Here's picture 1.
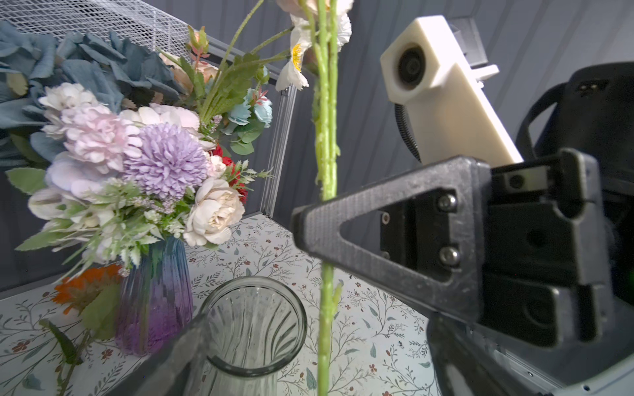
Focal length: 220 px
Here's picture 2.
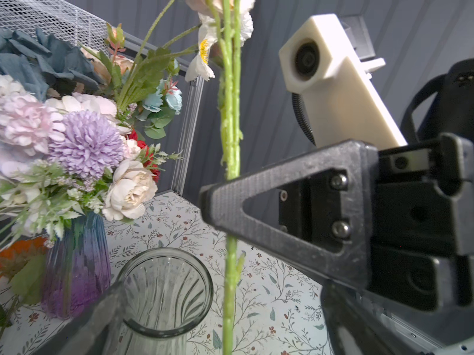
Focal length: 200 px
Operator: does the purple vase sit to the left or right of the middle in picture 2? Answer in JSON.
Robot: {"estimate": "left"}
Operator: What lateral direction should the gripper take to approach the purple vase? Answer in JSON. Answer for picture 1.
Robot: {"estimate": "left"}
